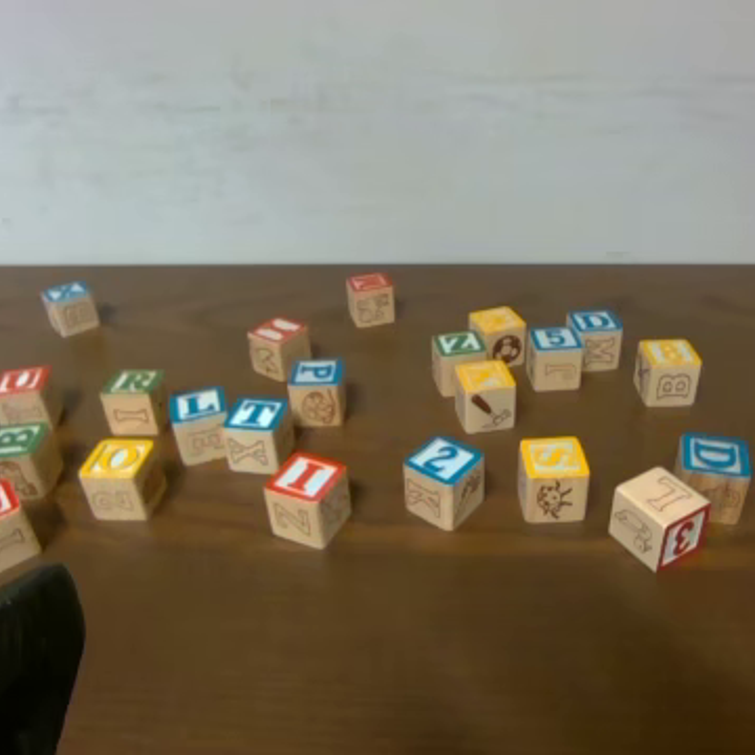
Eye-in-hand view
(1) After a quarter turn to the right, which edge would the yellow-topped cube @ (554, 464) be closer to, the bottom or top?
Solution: Bottom.
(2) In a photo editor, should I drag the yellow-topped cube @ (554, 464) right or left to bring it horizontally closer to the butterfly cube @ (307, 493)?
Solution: Left.
